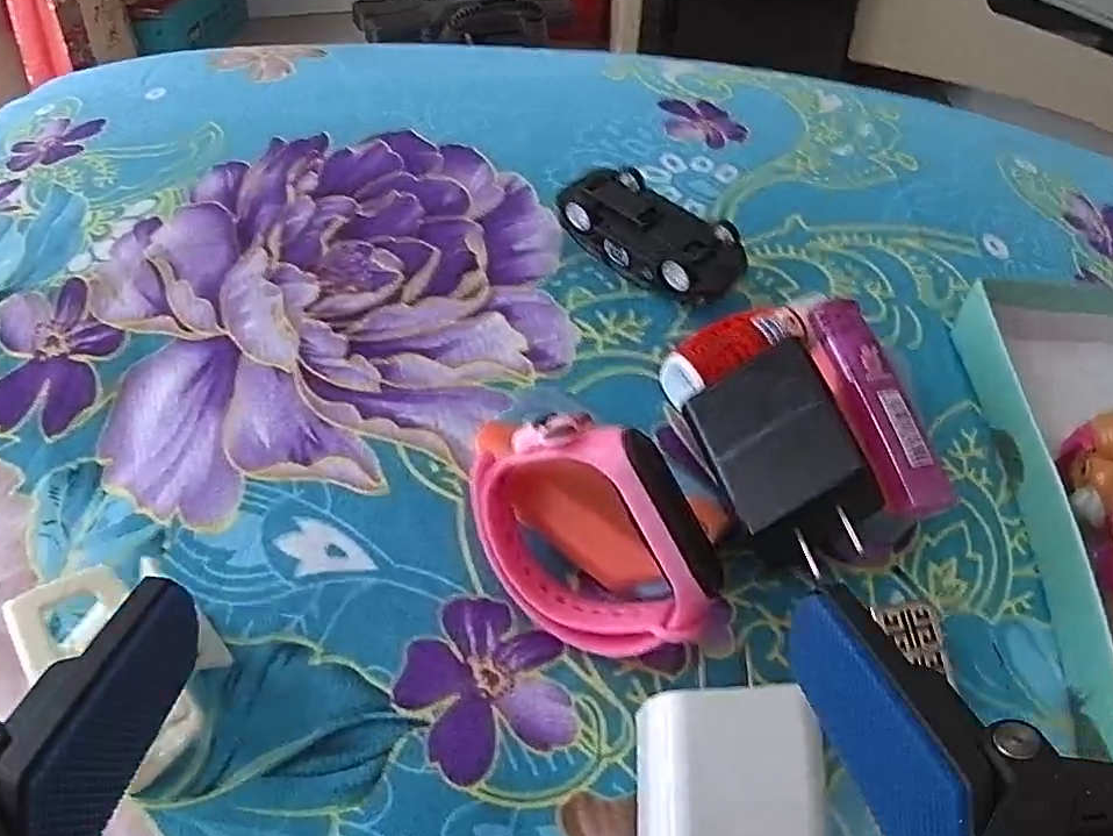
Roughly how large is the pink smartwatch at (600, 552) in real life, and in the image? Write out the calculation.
Actual size: about 6.2 cm
Edges: (528, 425), (654, 648)
Size in pixels = sqrt((654 - 528)^2 + (648 - 425)^2) = 256 px
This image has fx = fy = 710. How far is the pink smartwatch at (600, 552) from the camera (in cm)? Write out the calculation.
Distance = focal length * actual size / size in pixels = 710 * 6.2 / 256 = 17.2 cm
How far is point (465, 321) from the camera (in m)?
0.251
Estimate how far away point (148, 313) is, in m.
0.255
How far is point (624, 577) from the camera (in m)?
0.174
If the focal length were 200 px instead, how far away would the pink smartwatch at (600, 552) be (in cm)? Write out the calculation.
Distance = focal length * actual size / size in pixels = 200 * 6.2 / 256 = 4.8 cm
